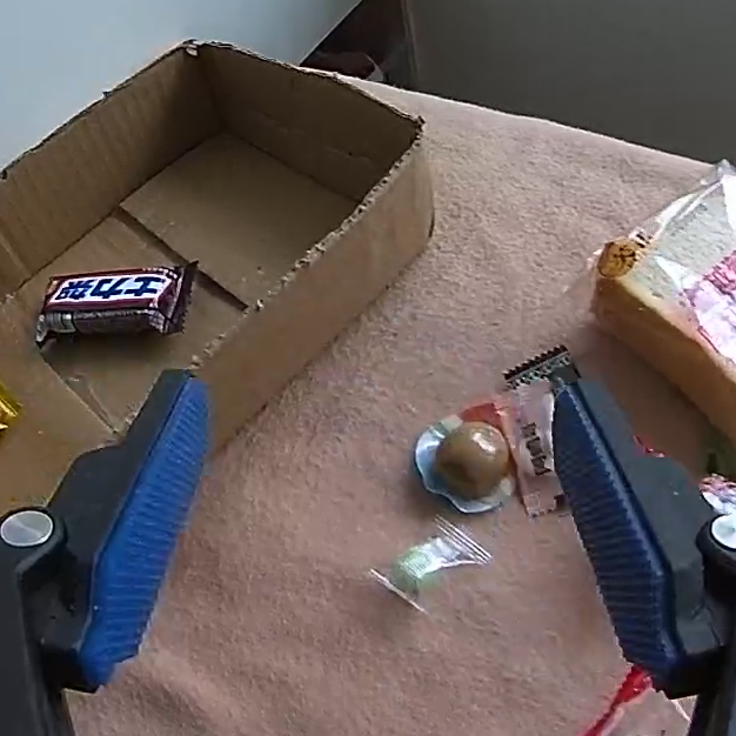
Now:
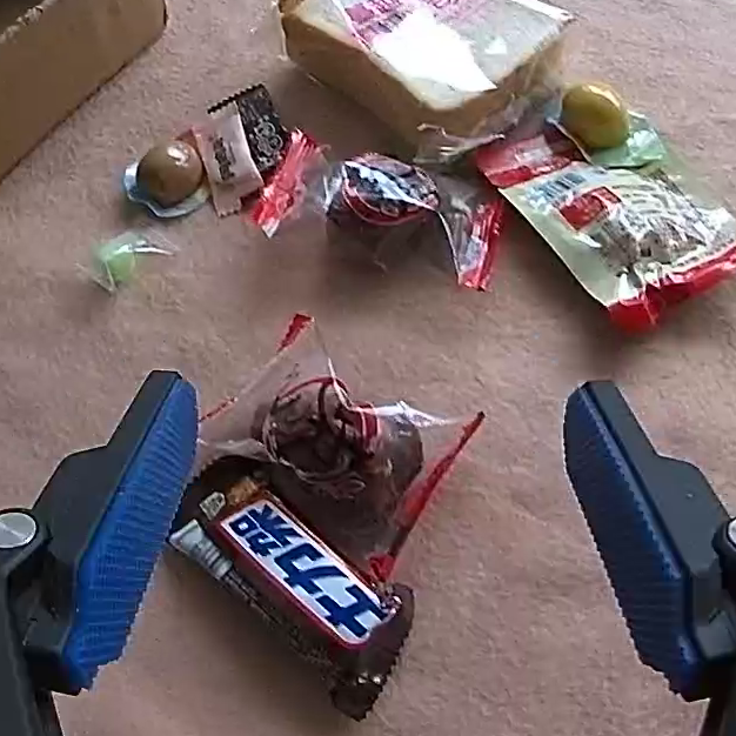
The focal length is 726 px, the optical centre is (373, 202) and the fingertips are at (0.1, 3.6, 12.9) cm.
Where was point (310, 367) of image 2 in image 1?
[653, 718]
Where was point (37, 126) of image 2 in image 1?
[292, 365]
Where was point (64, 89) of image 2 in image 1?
[327, 326]
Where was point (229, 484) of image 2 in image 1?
out of view
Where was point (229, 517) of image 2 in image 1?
out of view
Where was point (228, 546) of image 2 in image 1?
out of view
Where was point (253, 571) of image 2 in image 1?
out of view
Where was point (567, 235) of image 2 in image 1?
out of view
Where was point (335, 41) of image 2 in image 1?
[666, 323]
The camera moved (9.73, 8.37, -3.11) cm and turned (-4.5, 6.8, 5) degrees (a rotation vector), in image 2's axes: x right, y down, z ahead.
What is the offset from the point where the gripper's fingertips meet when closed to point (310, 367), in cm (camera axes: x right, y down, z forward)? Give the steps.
Match in image 1: (653, 718)
Lens distortion: too large to triangulate
Depth by eye ≈ 21.5 cm
Right of the camera = (x - centre x) · depth / focal length = (310 - 373) · 21.5 / 726 = -1.9 cm
Down from the camera = (y - centre y) · depth / focal length = (367 - 202) · 21.5 / 726 = 4.9 cm
From the fingertips = (right, down, depth) - fingertips = (-1.9, 4.9, 21.5) - (0.1, 3.6, 12.9) = (-2.0, 1.3, 8.6) cm
Is that point where the fingertips would close? no
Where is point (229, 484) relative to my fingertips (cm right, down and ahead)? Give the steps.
Match in image 1: out of view, so can't triangulate
Depth by eye ≈ 20.1 cm
Right of the camera ≈ -4.3 cm
Down from the camera ≈ 8.4 cm
From the fingertips = (right, down, depth) - fingertips = (-4.3, 8.4, 20.1) - (0.1, 3.6, 12.9) = (-4.4, 4.8, 7.2) cm
Is that point where the fingertips would close? no
